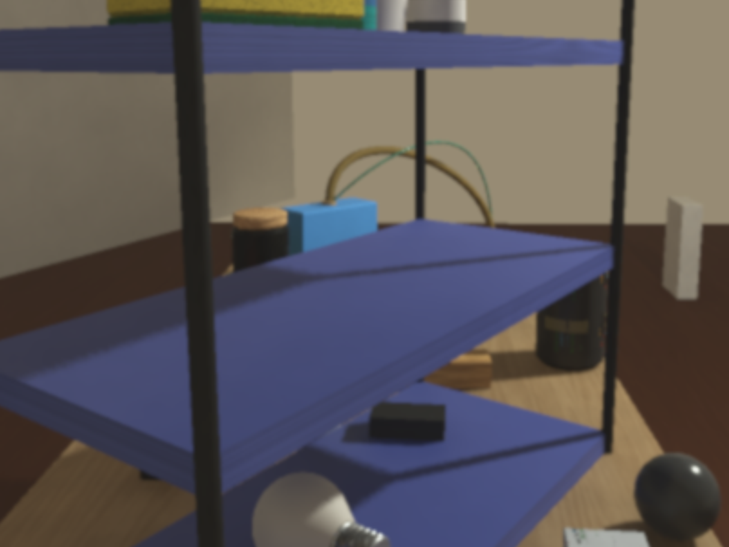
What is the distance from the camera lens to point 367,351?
421mm

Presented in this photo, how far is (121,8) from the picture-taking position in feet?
1.149

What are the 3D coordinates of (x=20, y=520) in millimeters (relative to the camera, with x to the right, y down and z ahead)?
(-246, 176, 609)

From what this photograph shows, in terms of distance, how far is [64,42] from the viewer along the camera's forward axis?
31.7cm

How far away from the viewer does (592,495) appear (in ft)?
2.046

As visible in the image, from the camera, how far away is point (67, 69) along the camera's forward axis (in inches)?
12.56

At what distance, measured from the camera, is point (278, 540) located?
484 mm

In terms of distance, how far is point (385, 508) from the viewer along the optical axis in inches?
22.85

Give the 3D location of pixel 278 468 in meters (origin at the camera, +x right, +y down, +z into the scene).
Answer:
(-0.065, 0.148, 0.637)

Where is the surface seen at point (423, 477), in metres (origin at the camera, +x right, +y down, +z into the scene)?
(0.045, 0.152, 0.620)

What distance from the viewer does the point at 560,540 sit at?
56.9 centimetres

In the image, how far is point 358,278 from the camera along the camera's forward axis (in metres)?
0.555
